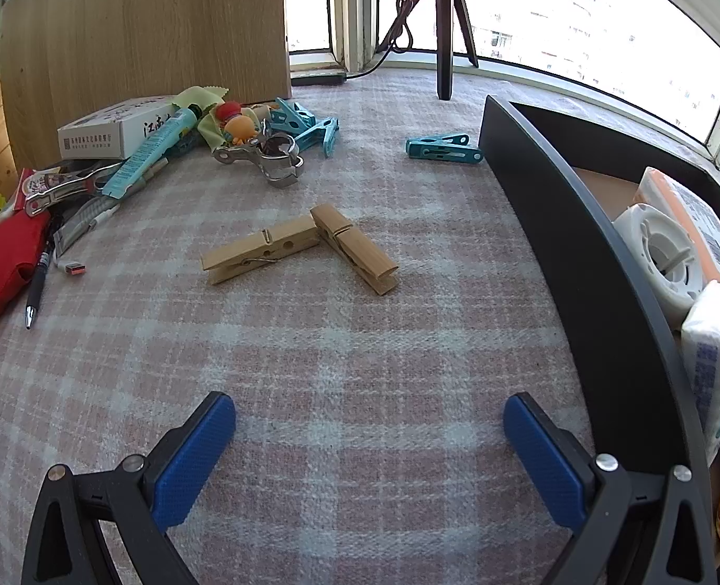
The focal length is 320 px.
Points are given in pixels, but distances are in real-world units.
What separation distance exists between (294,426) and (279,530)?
1.65 inches

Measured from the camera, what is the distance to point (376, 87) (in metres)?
0.333

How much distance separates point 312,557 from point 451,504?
0.174 ft

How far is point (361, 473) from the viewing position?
0.103 metres

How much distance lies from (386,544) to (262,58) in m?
0.419

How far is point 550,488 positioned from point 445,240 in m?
0.133

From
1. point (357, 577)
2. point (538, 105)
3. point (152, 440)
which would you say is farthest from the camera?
point (538, 105)

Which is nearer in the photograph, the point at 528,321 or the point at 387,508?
the point at 387,508

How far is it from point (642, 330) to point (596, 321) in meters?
0.029

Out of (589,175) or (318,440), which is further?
(589,175)

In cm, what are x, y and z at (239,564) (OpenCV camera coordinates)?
(-4.5, 9.8, 8.0)

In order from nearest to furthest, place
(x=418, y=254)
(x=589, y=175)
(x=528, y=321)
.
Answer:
1. (x=528, y=321)
2. (x=418, y=254)
3. (x=589, y=175)

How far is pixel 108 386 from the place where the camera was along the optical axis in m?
0.120

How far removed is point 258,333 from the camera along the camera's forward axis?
13.8cm

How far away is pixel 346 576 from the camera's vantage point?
79 millimetres

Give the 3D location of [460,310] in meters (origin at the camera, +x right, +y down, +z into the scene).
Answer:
(0.046, 0.008, 0.143)

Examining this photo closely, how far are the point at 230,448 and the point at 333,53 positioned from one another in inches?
18.67

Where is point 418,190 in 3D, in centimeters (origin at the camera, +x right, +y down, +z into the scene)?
(3.7, -6.6, 19.8)

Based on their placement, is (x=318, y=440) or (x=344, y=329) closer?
(x=318, y=440)

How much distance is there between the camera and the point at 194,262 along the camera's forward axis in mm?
166

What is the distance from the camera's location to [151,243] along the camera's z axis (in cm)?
17.9

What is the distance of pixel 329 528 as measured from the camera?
0.090m

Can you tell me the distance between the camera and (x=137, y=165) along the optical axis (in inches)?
8.33
